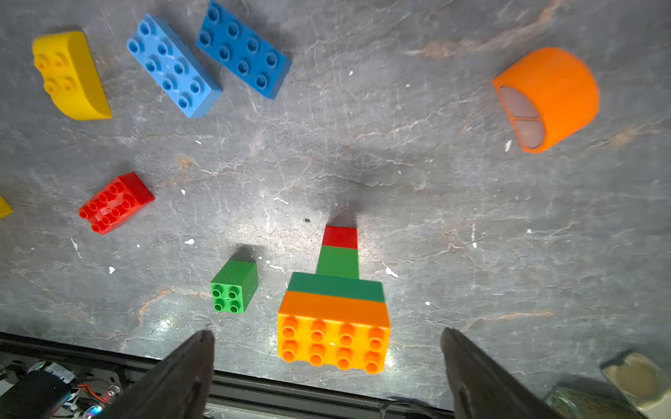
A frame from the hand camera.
As far as I can tell, the green cube at column 339, row 261 is 0.184 m from the camera.
The approach-axis offset between the TCP and the orange oblong brick at column 546, row 89 is 0.108 m.
In the wrist camera image, the vertical offset of the orange oblong brick at column 546, row 89 from the gripper's pointing line is 0.085 m up.
In the gripper's forward direction, the gap from the tips to the green square four-stud brick at column 234, row 285 measures 0.108 m.
Seen from the wrist camera, the orange oblong brick at column 546, row 89 is offset from the fingertips by 0.141 m right.
